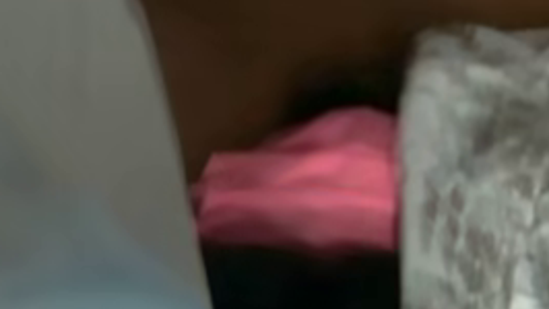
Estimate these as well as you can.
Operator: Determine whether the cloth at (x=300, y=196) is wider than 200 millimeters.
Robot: no
